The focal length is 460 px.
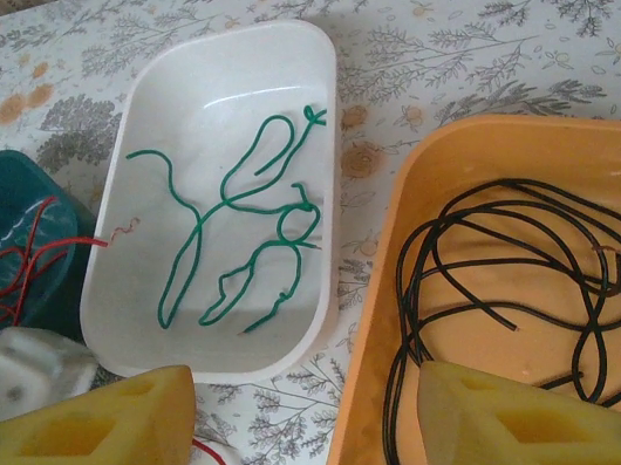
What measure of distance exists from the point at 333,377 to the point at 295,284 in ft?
0.21

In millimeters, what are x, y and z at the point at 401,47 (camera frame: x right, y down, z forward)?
(72, -147, 357)

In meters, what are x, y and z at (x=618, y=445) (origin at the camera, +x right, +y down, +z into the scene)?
(0.041, 0.028, 0.062)

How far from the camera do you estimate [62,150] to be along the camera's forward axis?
0.43 metres

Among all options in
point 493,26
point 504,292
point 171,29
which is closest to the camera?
point 504,292

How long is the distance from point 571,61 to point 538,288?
0.16m

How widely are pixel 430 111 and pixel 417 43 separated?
0.07 m

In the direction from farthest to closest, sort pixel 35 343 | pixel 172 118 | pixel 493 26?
1. pixel 172 118
2. pixel 493 26
3. pixel 35 343

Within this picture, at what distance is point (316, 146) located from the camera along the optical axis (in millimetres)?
345

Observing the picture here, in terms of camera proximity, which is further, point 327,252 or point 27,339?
point 327,252

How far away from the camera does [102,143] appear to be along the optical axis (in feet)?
1.38

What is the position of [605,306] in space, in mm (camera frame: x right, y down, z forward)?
(162, 40, 254)

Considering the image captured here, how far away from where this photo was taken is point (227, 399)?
30.5 centimetres

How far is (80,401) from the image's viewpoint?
0.07m

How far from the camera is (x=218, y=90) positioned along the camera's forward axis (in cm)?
37.4

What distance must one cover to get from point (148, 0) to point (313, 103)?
260 mm

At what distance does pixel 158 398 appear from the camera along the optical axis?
3.01 inches

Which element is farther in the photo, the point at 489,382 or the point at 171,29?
the point at 171,29

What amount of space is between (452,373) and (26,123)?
20.49 inches

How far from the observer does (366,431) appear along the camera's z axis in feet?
0.81

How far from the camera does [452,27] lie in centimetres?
34.9

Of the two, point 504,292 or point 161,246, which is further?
point 161,246

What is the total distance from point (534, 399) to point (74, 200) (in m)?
0.34
